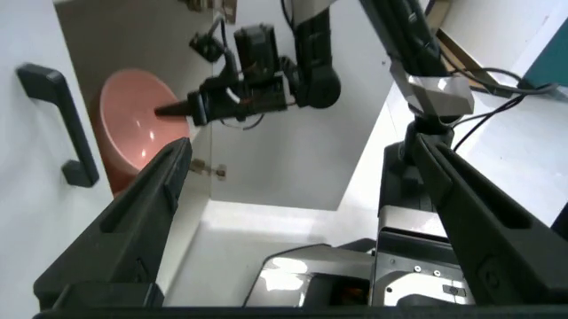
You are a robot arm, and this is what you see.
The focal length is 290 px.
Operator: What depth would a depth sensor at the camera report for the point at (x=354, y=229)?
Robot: 986 millimetres.
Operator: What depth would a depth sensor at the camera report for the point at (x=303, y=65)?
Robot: 411 millimetres.
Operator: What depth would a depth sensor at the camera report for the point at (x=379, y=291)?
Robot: 381 millimetres.
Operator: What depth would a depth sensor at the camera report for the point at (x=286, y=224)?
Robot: 953 millimetres.
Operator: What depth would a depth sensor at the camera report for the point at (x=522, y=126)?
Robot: 2011 millimetres.
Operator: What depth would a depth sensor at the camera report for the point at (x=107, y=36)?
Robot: 575 millimetres.
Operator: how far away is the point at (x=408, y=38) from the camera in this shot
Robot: 396 millimetres.
